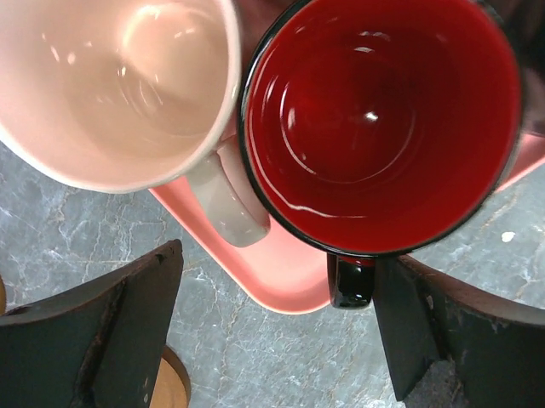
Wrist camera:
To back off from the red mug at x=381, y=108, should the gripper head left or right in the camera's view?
Left.

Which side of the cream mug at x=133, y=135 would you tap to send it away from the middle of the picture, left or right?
Right.

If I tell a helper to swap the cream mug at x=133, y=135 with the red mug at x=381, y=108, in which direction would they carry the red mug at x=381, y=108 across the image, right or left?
Left.

